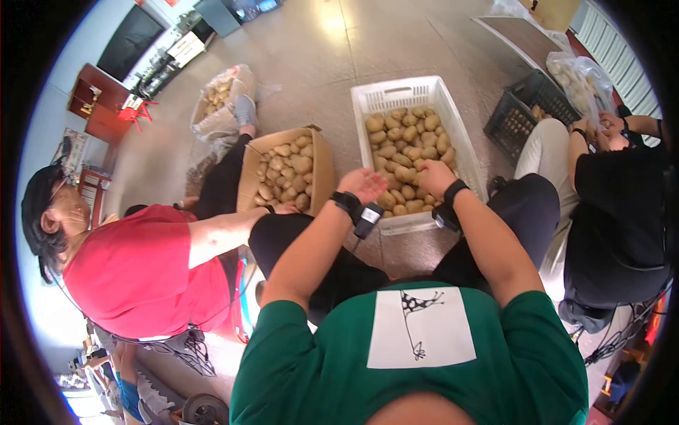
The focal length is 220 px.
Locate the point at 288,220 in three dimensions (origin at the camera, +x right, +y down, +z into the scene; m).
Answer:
(-0.128, -0.003, 0.471)

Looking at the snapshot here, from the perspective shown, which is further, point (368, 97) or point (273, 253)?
point (368, 97)

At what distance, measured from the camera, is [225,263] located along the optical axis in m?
0.56

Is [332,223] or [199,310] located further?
[199,310]

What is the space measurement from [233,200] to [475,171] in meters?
0.80

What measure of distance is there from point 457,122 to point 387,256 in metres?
0.51

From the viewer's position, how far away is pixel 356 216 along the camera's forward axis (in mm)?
409

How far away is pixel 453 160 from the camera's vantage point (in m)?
0.62

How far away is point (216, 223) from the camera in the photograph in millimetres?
450

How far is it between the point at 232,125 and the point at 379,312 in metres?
1.21

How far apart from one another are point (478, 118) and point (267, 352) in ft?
3.52

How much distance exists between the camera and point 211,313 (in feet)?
1.57

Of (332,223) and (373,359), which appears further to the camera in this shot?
(332,223)

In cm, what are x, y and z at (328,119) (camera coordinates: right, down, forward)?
(-8.5, -48.3, 94.8)

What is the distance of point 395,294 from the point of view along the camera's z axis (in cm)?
30.3

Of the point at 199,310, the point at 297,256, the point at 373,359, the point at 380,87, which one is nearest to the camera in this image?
the point at 373,359

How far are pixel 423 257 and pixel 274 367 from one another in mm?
646

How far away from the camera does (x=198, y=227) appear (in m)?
0.41

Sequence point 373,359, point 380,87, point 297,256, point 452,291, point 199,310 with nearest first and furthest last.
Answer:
point 373,359 < point 452,291 < point 297,256 < point 199,310 < point 380,87

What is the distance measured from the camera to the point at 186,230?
15.02 inches

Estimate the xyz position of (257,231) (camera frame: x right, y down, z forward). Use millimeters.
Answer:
(-196, 22, 452)

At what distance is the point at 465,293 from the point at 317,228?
265 millimetres

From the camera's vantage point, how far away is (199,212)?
2.202 feet
